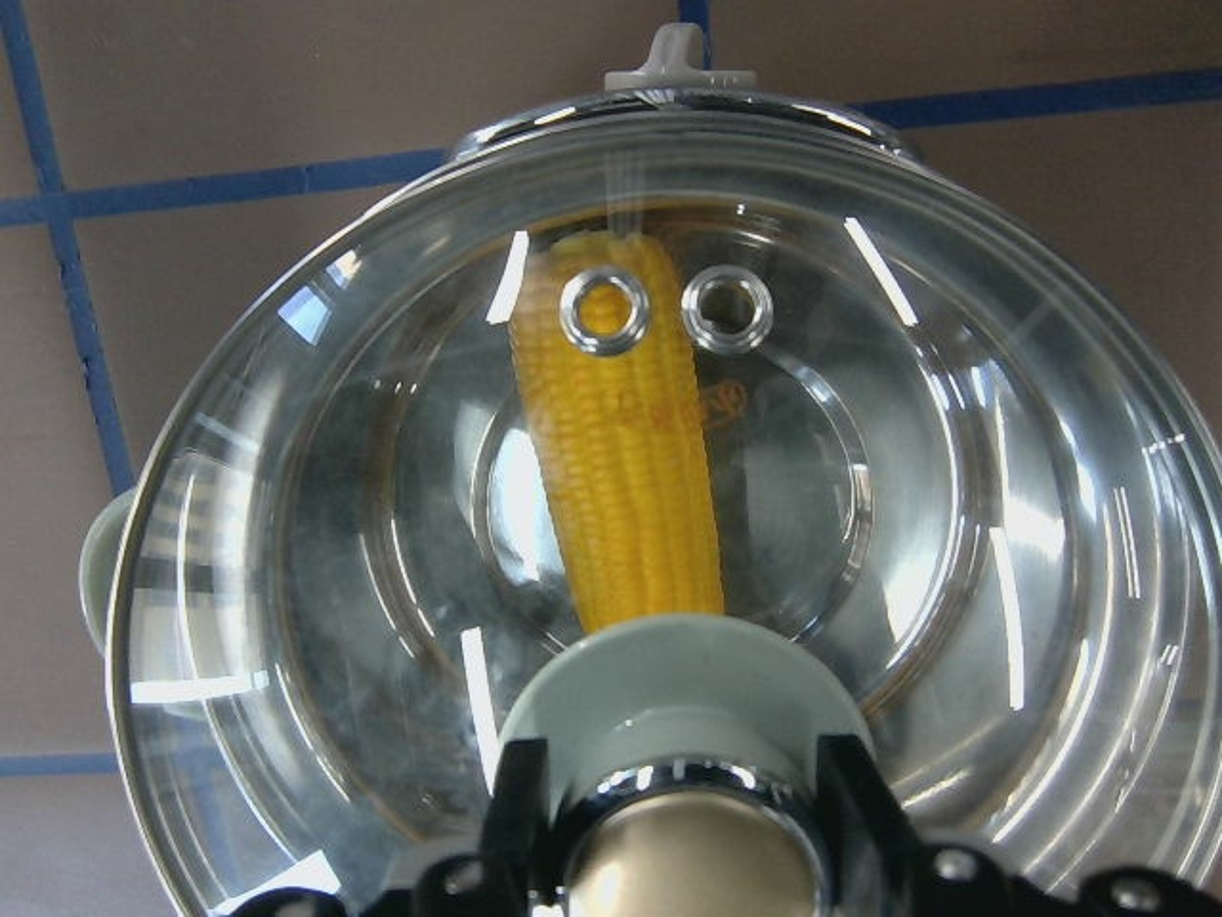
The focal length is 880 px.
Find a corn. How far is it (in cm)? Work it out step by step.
Position in the image: (617, 434)
Edges: (534, 440), (700, 415)
Span in the image = sqrt((700 - 534)**2 + (440 - 415)**2) = 168 px
True span ~ 4.6 cm
Distance = focal length * true span / span in the image = 880 * 4.6 / 168 = 24.1 cm
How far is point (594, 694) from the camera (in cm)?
15.6
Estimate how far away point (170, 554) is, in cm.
19.9
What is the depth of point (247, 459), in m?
0.207
